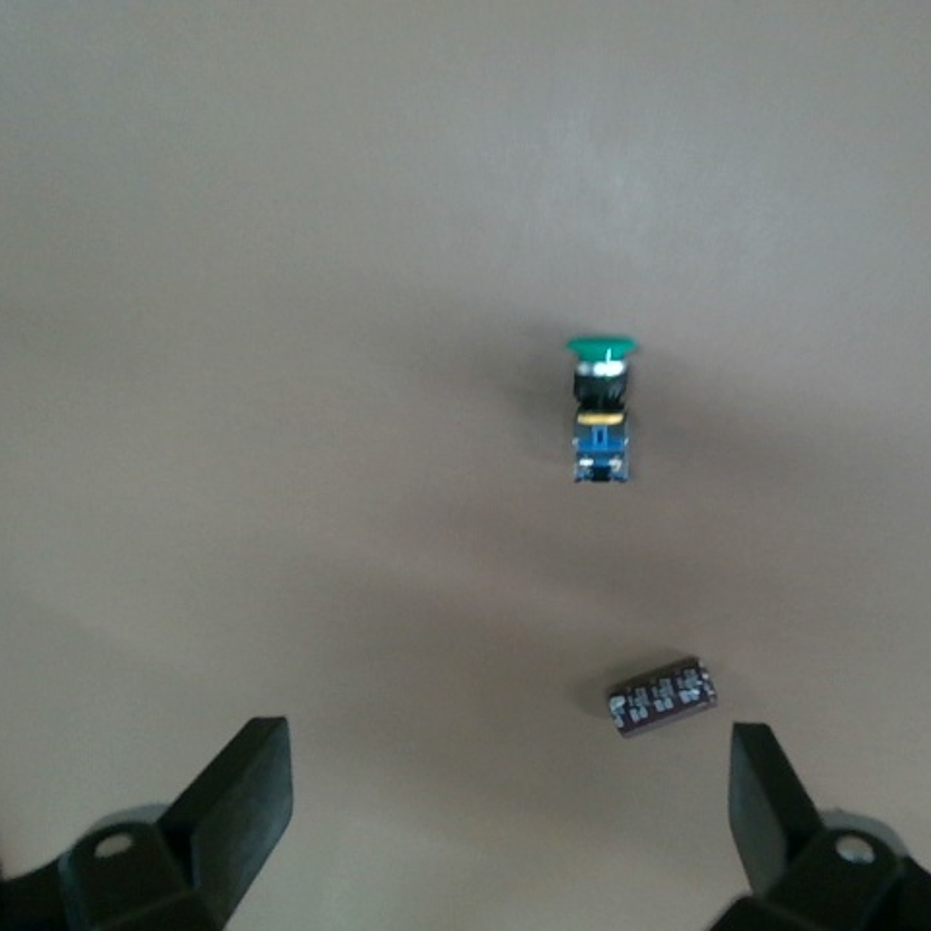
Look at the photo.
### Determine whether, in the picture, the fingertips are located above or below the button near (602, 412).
Below.

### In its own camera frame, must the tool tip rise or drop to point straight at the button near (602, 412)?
Up.

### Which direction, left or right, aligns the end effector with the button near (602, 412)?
Right.

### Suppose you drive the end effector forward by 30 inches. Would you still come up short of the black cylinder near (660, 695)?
No.

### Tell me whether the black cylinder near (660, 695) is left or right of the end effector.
Right.

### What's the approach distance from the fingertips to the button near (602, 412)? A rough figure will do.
10 inches.

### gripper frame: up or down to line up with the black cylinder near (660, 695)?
Down.

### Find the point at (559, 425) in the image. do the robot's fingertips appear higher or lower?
Lower.

